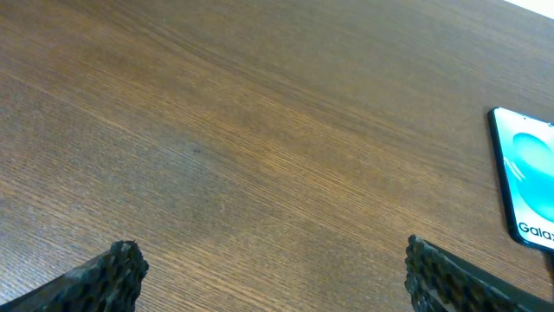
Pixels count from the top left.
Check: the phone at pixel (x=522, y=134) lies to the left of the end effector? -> Nope
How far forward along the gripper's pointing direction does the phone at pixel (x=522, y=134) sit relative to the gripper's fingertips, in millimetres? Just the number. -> 203
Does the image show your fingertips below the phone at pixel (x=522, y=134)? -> Yep
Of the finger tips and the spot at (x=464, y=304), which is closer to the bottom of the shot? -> The spot at (x=464, y=304)
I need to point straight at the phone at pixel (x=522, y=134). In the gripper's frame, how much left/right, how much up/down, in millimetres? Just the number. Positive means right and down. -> 258, 36
